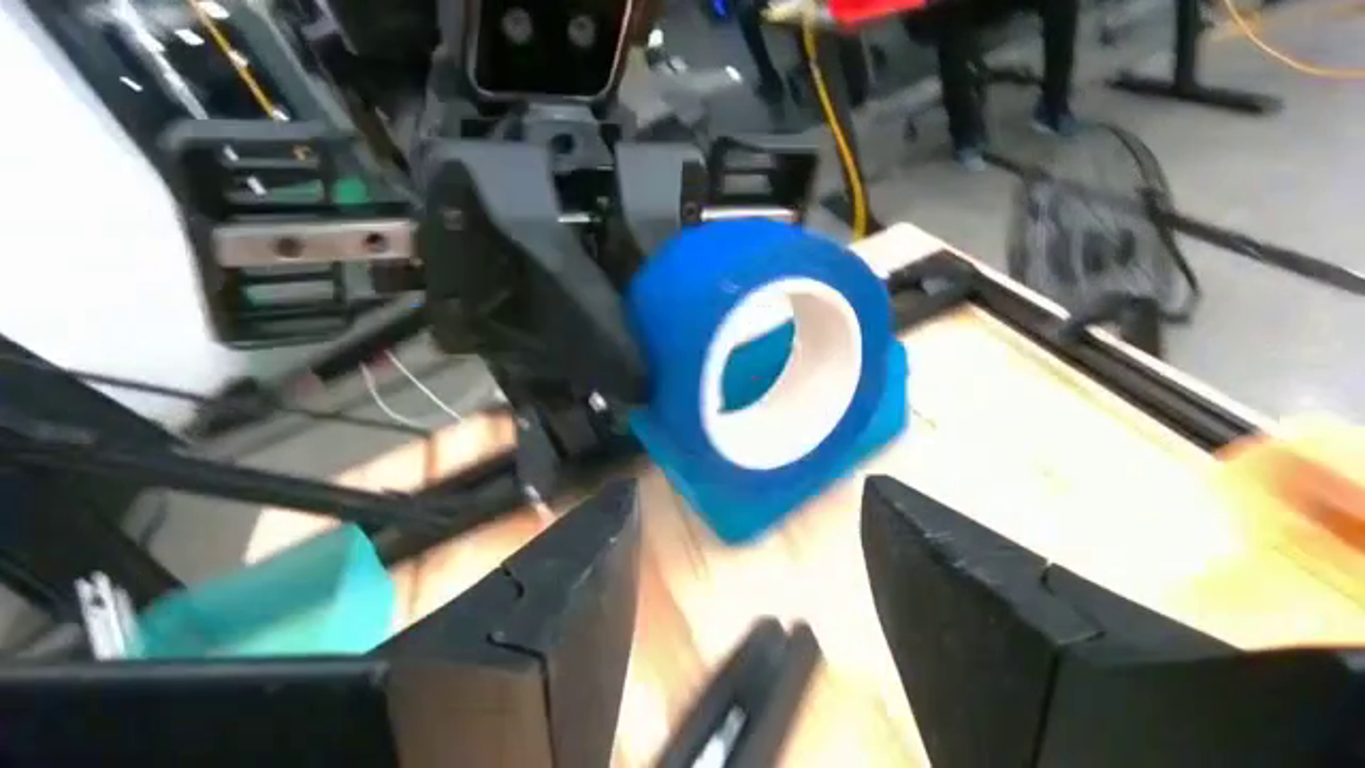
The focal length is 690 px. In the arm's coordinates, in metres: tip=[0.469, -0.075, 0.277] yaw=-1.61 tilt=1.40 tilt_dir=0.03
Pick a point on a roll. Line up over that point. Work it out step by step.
Roll: at (736, 269)
Where the gripper would land: below the image
Error right in the image ≈ 0.004 m
Error up in the image ≈ 0.041 m
Image right, in the arm's axes = (cos(yaw), sin(yaw)) = (cos(-1.61), sin(-1.61)) = (-0.039, -0.999)
Image up, in the arm's axes = (-sin(yaw), cos(yaw)) = (0.999, -0.039)
Move = error right · image right + error up · image up = 0.004 · (-0.039, -0.999) + 0.041 · (0.999, -0.039) = (0.041, -0.006) m
New position = tip + move = (0.469, -0.075) + (0.041, -0.006) = (0.510, -0.081) m
Length of the move = √(0.041² + (-0.006)²) = 0.041 m
Already lined up (within 0.02 m)? 0.041 ≥ 0.02, so no
